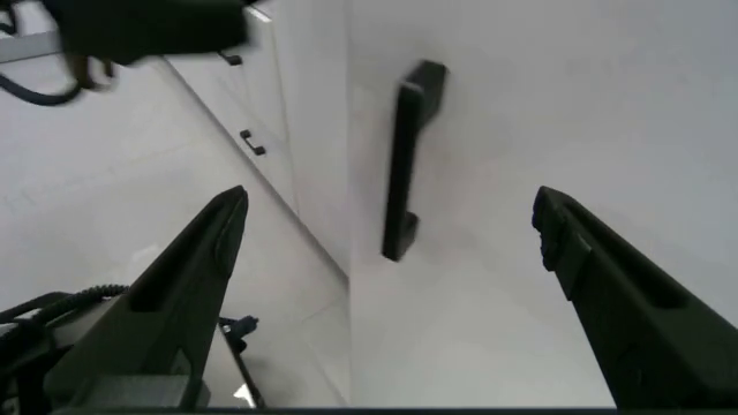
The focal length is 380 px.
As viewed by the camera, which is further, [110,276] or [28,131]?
[28,131]

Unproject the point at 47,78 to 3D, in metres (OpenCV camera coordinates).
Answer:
(-1.239, -0.514, 1.467)

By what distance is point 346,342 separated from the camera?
77.5 cm

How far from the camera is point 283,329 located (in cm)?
80.0

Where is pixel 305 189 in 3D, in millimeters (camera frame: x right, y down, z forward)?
(-120, -40, 755)

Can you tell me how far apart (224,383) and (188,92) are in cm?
120.9

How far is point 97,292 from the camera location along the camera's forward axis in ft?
1.982

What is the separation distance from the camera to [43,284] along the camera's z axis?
2.922ft

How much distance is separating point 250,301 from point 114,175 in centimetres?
64.5

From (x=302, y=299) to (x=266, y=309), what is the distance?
0.080 metres

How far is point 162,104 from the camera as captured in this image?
1358mm

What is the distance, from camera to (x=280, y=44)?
571 millimetres

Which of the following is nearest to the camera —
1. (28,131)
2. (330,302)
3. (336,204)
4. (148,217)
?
(336,204)

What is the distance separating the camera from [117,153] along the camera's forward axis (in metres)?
1.191

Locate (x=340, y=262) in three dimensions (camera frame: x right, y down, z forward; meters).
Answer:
(-0.050, 0.107, 0.770)

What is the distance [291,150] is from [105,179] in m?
0.741

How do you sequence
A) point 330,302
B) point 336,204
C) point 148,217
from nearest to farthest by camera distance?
point 336,204, point 330,302, point 148,217

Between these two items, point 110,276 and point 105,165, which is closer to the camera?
point 110,276

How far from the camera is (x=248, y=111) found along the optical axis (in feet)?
2.720

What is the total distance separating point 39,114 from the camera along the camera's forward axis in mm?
1360

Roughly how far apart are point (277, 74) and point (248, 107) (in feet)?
0.733

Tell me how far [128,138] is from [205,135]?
25.7cm

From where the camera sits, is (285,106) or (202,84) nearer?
(285,106)
